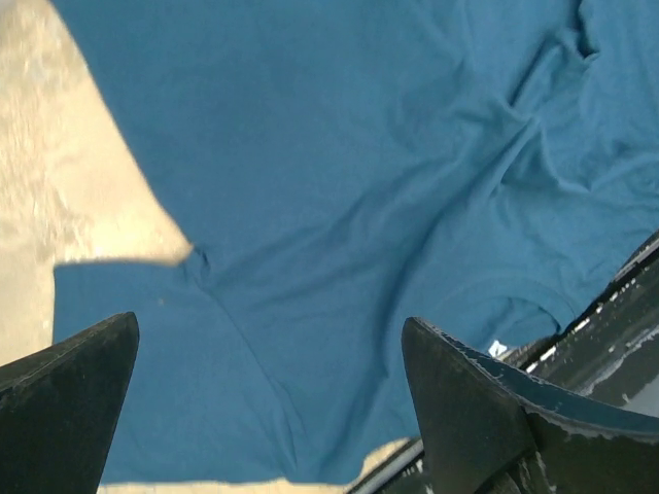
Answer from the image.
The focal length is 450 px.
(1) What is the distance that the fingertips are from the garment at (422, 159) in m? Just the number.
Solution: 0.249
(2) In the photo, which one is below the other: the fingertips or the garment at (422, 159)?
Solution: the fingertips
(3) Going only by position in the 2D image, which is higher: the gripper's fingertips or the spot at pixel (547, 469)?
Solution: the gripper's fingertips
